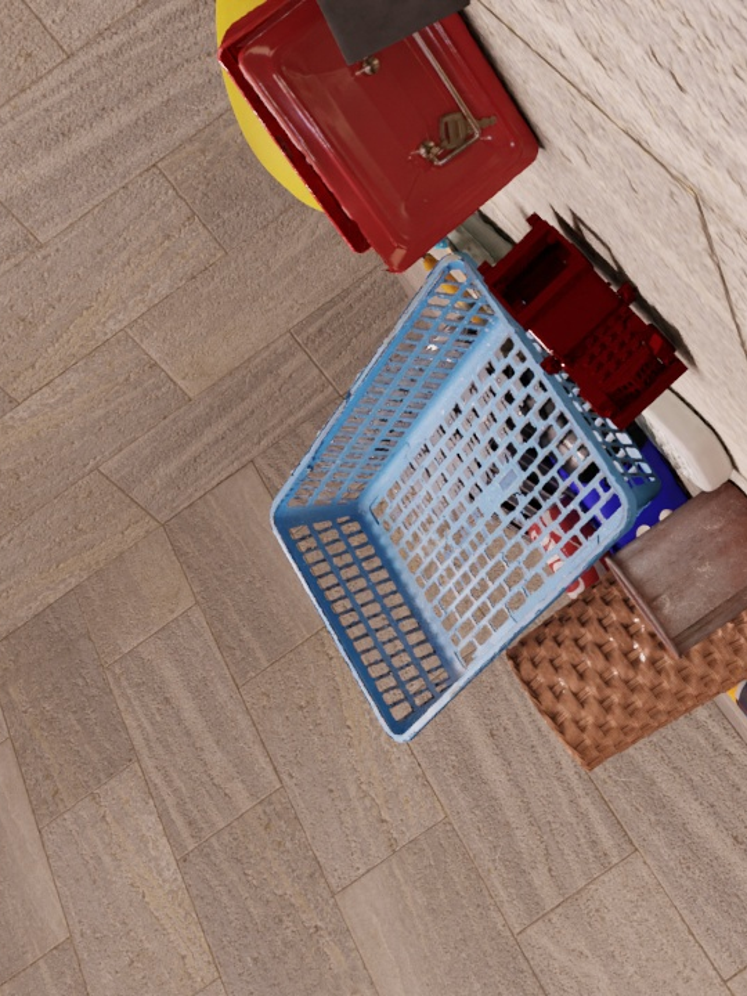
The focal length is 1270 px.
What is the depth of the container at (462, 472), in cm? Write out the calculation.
Endpoints: (360, 688), (629, 437)
Actual span: about 30.4 cm
Span in pixels = sqrt((629 - 360)^2 + (688 - 437)^2) = 368 px
Distance = focal length * actual span / span in pixels = 1270 * 30.4 / 368 = 104.9 cm
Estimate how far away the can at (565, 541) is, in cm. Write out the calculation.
Endpoints: (546, 507), (597, 583)
Actual span: about 8.2 cm
Span in pixels = sqrt((597 - 546)^2 + (583 - 507)^2) = 92 px
Distance = focal length * actual span / span in pixels = 1270 * 8.2 / 92 = 113.2 cm
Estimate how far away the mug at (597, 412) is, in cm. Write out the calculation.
Endpoints: (532, 342), (640, 485)
Actual span: about 14.7 cm
Span in pixels = sqrt((640 - 532)^2 + (485 - 342)^2) = 179 px
Distance = focal length * actual span / span in pixels = 1270 * 14.7 / 179 = 104.3 cm
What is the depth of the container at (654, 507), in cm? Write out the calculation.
Endpoints: (610, 550), (688, 493)
Actual span: about 8.6 cm
Span in pixels = sqrt((688 - 610)^2 + (550 - 493)^2) = 97 px
Distance = focal length * actual span / span in pixels = 1270 * 8.6 / 97 = 112.6 cm
